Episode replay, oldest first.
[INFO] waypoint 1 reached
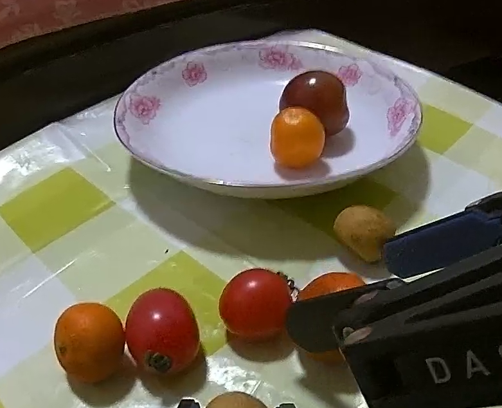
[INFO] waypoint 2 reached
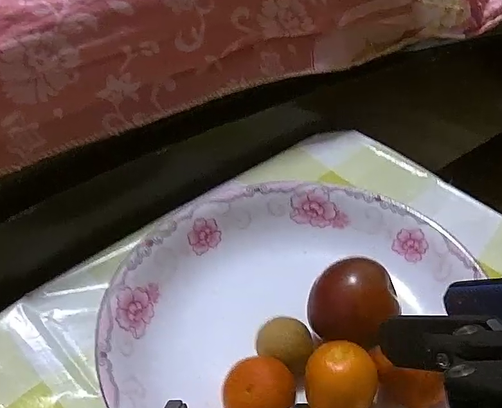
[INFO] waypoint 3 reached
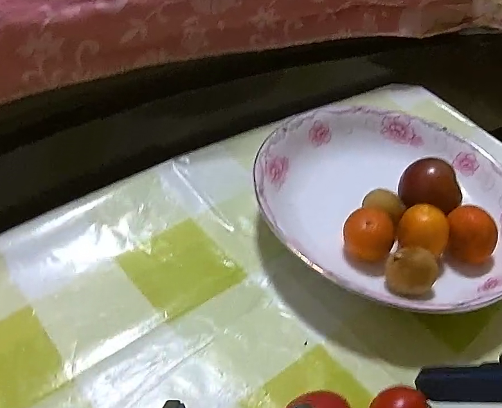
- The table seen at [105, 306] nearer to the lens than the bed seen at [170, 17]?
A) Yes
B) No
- A
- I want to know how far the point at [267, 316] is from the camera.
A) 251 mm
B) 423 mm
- A
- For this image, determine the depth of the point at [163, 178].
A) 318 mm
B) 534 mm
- A
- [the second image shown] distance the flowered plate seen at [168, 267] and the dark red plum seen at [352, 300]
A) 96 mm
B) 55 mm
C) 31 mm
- A
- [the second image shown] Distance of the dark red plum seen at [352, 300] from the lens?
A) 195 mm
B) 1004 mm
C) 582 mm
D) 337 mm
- A
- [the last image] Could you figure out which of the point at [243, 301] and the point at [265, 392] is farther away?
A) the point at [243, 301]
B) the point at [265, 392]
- A
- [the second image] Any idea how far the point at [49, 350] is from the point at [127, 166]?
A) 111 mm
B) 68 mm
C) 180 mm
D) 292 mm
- A
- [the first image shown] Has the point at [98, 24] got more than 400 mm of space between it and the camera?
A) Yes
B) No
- B
